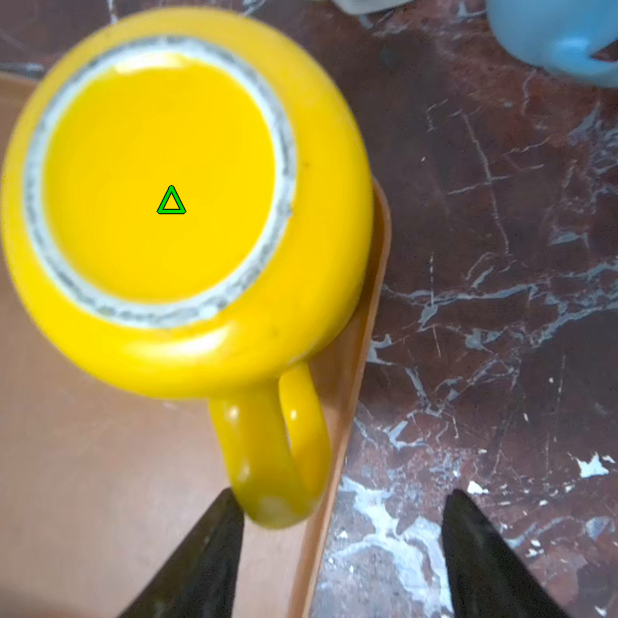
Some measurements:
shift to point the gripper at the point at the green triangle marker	3.0 centimeters left, 7.3 centimeters up
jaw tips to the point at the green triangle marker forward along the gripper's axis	0.6 centimeters
